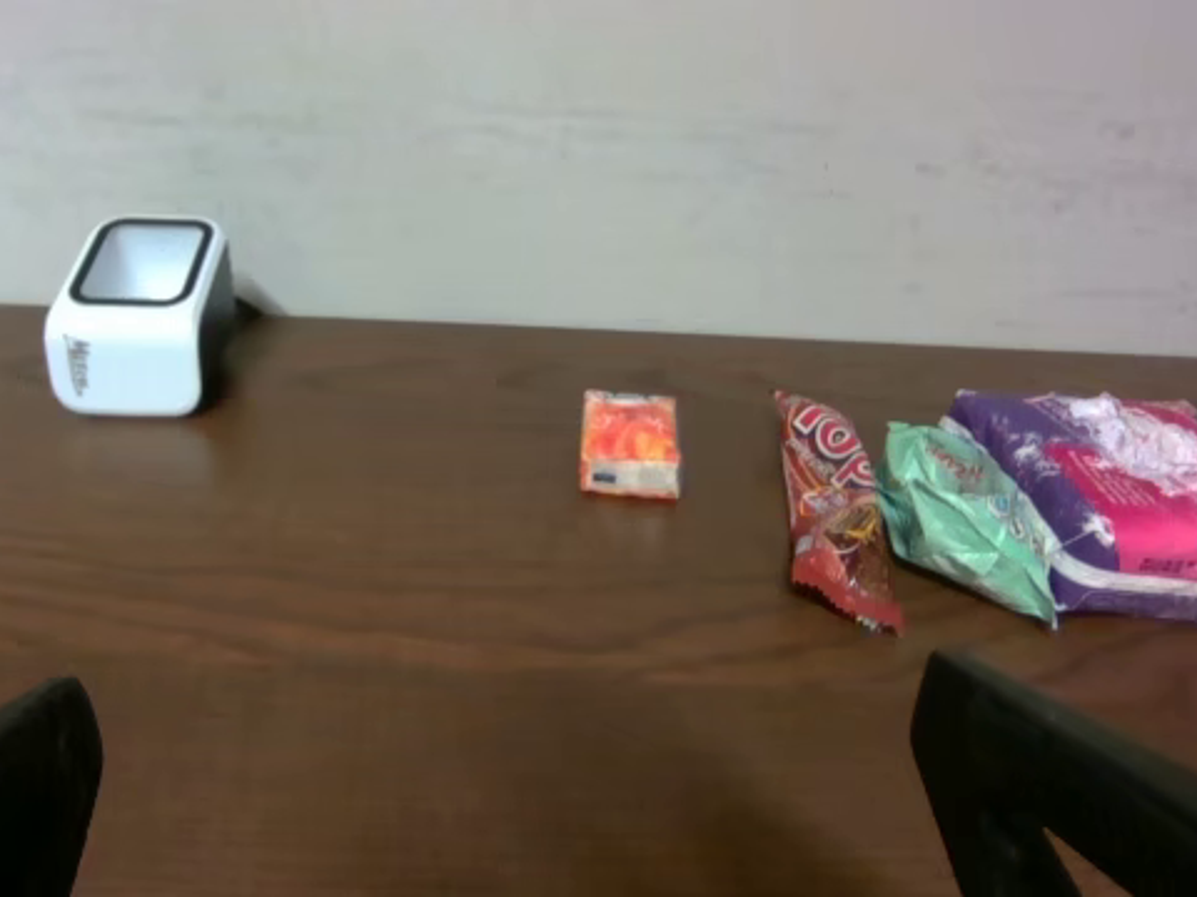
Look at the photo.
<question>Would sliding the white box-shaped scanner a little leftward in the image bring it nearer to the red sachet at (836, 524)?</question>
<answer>no</answer>
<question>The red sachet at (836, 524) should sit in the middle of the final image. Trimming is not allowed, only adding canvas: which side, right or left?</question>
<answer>right</answer>
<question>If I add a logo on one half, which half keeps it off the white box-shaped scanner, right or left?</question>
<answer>right</answer>
